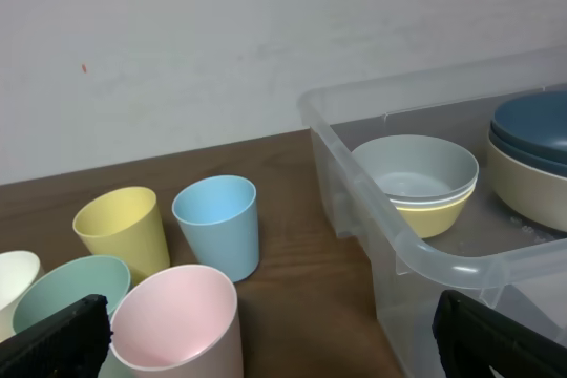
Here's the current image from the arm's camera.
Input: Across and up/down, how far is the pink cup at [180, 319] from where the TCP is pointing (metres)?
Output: left 0.060, then down 0.119
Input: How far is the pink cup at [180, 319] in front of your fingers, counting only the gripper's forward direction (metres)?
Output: 0.107
